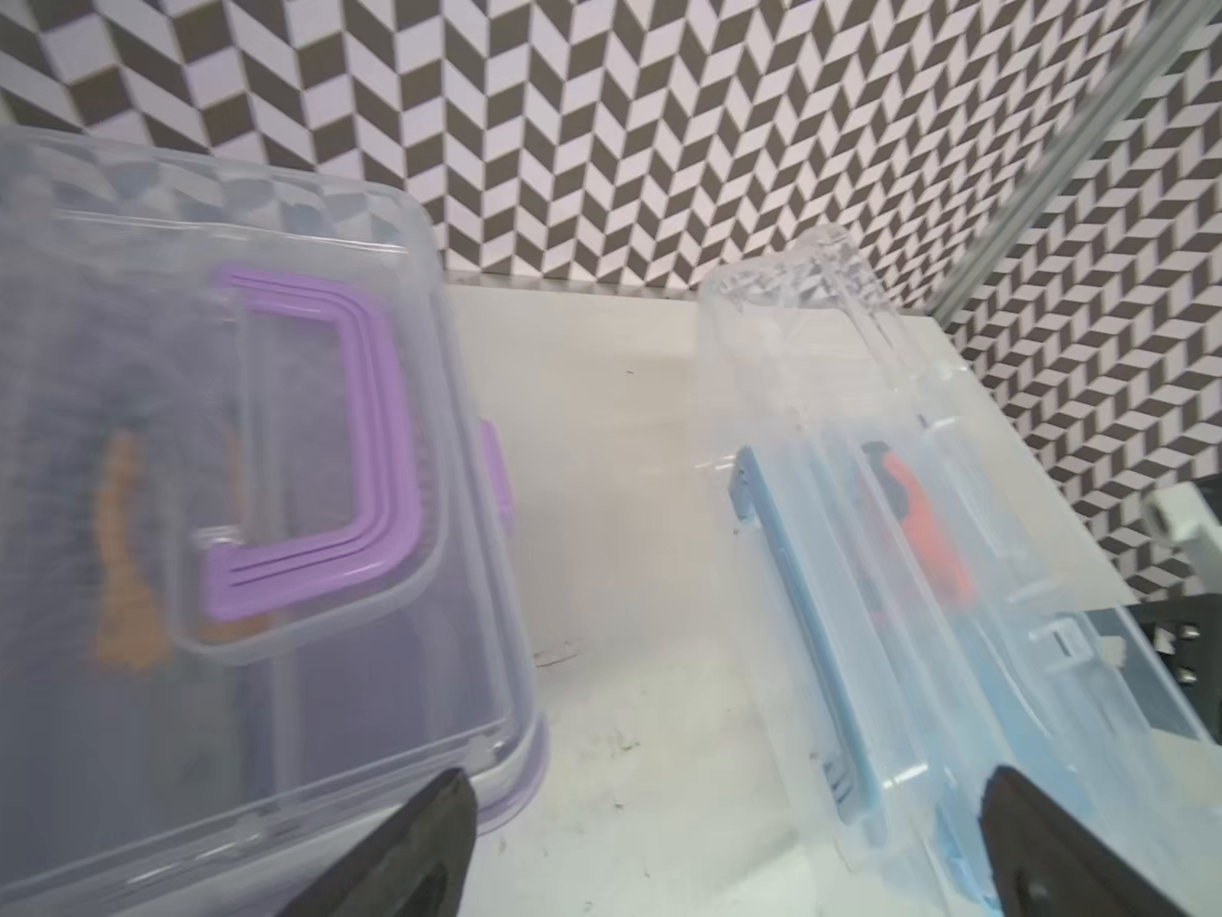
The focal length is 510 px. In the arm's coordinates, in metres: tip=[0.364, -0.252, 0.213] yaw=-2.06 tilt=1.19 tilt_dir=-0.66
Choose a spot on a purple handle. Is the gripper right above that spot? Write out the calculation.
Purple handle: pixel (262, 578)
Where the gripper would land: (518, 858)
Offset right in the image ≈ -0.099 m
Offset up in the image ≈ 0.048 m
Image right, in the arm's axes = (cos(yaw), sin(yaw)) = (cos(-2.06), sin(-2.06)) = (-0.470, -0.883)
Image up, in the arm's axes = (-sin(yaw), cos(yaw)) = (0.883, -0.470)
Move = offset right × image right + offset up × image up = -0.099 × (-0.470, -0.883) + 0.048 × (0.883, -0.470) = (0.089, 0.065) m
New position = tip + move = (0.364, -0.252) + (0.089, 0.065) = (0.453, -0.187) m
Length of the move = √(0.089² + 0.065²) = 0.110 m
Lined up (within 0.02 m)? 0.110 ≥ 0.02, so no
